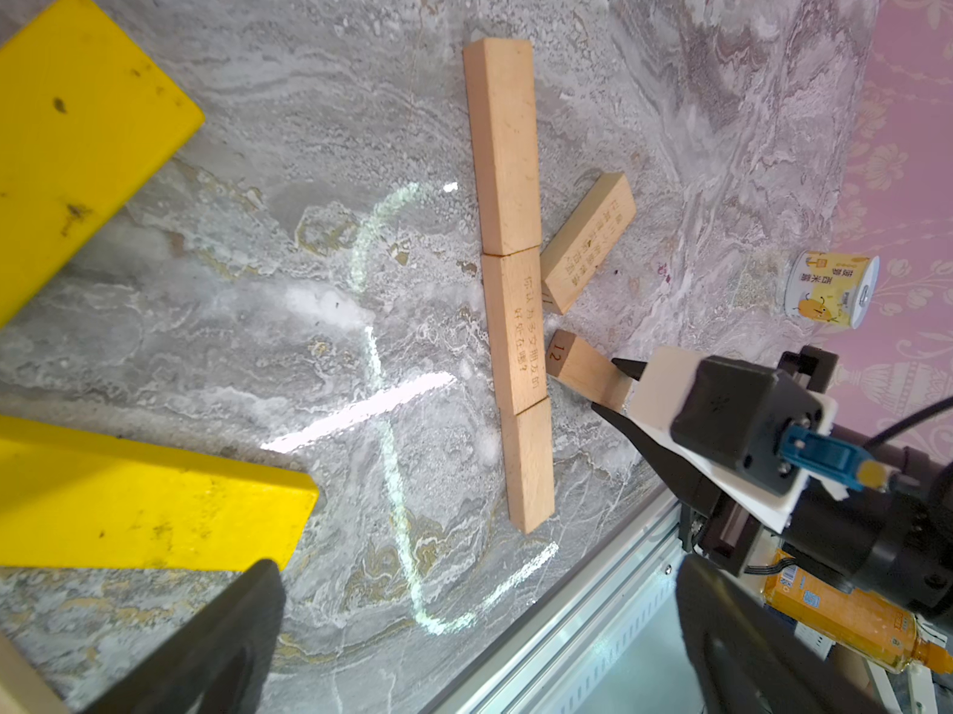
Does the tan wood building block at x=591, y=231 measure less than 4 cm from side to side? yes
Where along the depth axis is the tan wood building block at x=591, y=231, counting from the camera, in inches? 8.2 in
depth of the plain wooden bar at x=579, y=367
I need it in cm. 22.9 cm
